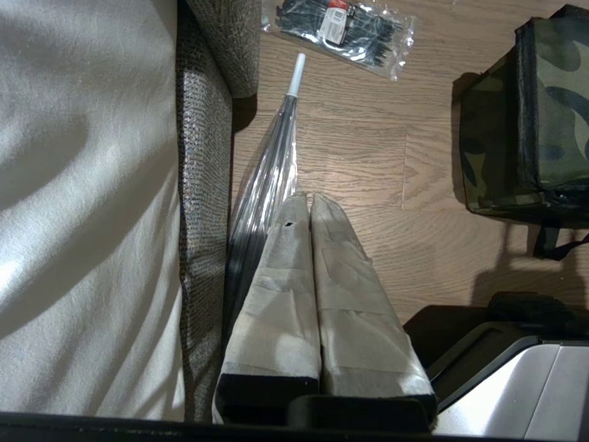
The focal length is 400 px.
In the comparison between the spot at pixel (3, 237) and the spot at pixel (457, 377), the closer to the camera is the spot at pixel (3, 237).
In the comparison between the spot at pixel (16, 166) and the spot at pixel (121, 383), the closer to the camera is the spot at pixel (16, 166).
In the comparison between the spot at pixel (505, 423) and the spot at pixel (11, 268), the closer to the camera is the spot at pixel (11, 268).
From where the picture was taken, the spot at pixel (248, 65) is about 39.7 centimeters away.
The spot at pixel (505, 423) lies at a distance from the spot at pixel (11, 268) of about 42.4 centimeters.
